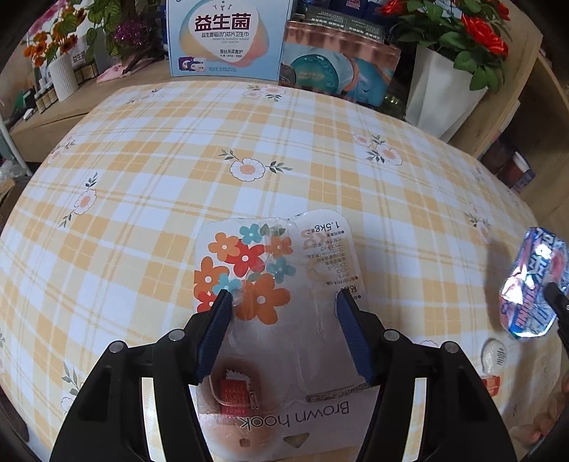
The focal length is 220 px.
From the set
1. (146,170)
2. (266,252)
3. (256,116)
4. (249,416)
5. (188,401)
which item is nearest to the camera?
(188,401)

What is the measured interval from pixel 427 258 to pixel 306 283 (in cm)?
12.0

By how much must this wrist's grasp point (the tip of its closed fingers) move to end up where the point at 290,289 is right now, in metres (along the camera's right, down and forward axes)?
(0.005, -0.001, 0.004)

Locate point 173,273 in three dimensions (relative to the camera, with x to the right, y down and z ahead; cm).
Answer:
(-7.3, 2.5, 13.2)

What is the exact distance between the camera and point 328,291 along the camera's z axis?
0.137m

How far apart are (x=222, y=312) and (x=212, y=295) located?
30mm

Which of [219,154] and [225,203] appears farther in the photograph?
[219,154]

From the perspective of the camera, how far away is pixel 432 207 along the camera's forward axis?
0.204 m

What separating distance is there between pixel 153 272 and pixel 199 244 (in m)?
0.039

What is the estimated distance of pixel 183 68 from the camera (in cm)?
35.6

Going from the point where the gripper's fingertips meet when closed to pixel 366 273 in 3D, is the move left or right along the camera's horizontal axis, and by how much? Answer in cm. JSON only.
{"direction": "right", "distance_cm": 6.2}

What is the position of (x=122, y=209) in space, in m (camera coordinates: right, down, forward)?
(-0.136, -0.023, 0.149)

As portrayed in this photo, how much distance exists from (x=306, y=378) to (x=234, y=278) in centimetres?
7.7

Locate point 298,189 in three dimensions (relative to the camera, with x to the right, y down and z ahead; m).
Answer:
(0.013, -0.040, 0.183)

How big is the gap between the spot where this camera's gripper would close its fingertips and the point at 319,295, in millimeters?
24

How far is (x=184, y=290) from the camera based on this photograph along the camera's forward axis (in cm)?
12.7

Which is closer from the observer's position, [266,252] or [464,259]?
[266,252]

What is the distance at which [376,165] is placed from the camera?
0.221m

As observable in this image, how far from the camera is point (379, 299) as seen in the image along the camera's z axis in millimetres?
143

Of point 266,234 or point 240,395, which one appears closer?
point 240,395

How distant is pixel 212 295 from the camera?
128mm

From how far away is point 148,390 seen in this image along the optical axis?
90 millimetres

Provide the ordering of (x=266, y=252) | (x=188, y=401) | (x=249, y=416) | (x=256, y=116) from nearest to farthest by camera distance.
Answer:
(x=188, y=401) < (x=249, y=416) < (x=266, y=252) < (x=256, y=116)

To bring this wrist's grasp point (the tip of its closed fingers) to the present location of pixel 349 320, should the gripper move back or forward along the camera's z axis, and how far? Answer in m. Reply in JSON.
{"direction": "back", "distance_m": 0.036}

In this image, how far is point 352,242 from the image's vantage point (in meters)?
0.161

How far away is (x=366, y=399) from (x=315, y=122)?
0.945ft

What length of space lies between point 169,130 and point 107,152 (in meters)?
0.082
